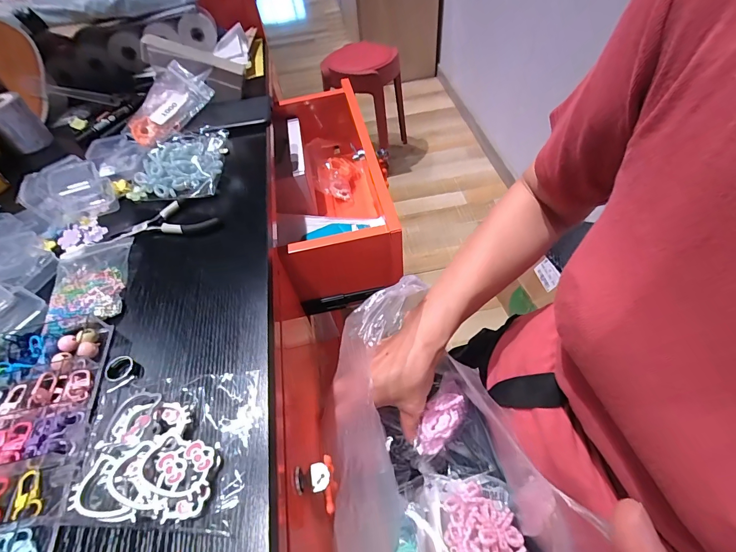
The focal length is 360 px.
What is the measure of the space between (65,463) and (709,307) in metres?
0.381

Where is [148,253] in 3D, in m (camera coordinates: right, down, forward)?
(-0.221, -0.023, 0.358)

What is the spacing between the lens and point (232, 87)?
502mm

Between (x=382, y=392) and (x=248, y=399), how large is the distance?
15.1cm

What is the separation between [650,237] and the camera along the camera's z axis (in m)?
0.207

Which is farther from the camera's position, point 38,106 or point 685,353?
point 38,106

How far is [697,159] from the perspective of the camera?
0.181 metres

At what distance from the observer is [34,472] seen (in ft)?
0.761

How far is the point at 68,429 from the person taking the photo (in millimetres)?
243

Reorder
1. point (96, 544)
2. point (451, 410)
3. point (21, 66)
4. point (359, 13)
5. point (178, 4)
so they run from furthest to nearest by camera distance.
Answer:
1. point (359, 13)
2. point (178, 4)
3. point (21, 66)
4. point (451, 410)
5. point (96, 544)

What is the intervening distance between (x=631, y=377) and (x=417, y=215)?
1.225 metres

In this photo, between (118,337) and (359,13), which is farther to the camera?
(359,13)

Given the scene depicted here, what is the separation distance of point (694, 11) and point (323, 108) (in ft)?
1.798

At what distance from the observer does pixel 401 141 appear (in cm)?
160.8

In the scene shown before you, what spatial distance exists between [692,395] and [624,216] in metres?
0.109

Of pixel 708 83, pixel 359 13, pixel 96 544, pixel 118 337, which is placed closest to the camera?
pixel 708 83

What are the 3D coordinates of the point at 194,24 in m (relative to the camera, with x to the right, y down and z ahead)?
(-0.272, -0.395, 0.559)

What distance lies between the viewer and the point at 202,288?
0.324 meters

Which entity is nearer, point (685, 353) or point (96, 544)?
point (685, 353)

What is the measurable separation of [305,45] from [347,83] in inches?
75.33

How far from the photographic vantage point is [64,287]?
12.51 inches

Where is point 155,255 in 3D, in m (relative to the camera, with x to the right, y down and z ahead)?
(-0.212, -0.020, 0.356)

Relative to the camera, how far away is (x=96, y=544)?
0.678 feet
